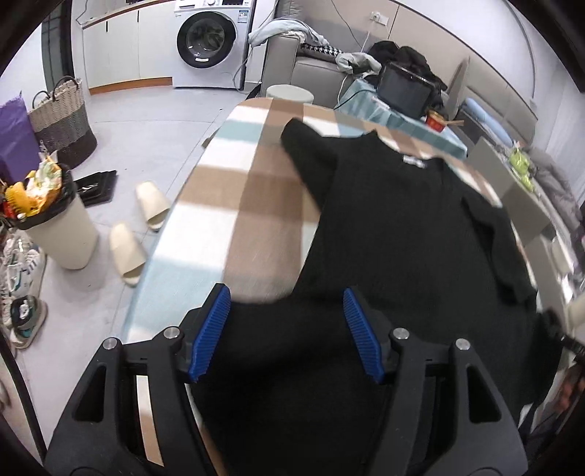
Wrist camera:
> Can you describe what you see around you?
A dark garment is spread over a table with a checked cloth in brown, white and pale blue. On the tiled floor to the left are a pair of cream slippers, some other shoes, a woven basket and a full bin. A white front-loading washing machine stands in the background, and clothes are draped over furniture behind the table.
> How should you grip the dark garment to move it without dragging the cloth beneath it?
Pinch only the garment's fabric at an edge and lift it gently before moving it.
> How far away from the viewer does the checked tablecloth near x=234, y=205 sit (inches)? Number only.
8.6
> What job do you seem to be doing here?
I seem to be handling a dark garment laid out on a table, probably to fold it or spread it flat.
